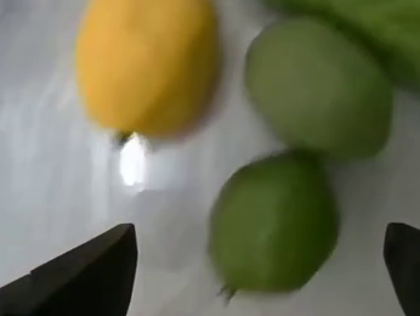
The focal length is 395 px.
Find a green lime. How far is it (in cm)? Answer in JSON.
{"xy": [272, 220], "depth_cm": 14.2}
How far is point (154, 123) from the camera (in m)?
0.142
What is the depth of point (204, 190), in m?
0.180
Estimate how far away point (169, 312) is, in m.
0.182
